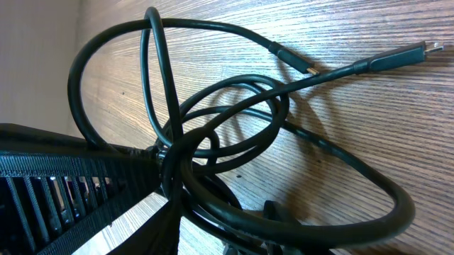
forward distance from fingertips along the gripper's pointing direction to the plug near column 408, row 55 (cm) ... 4
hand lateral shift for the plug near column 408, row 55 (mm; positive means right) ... 84
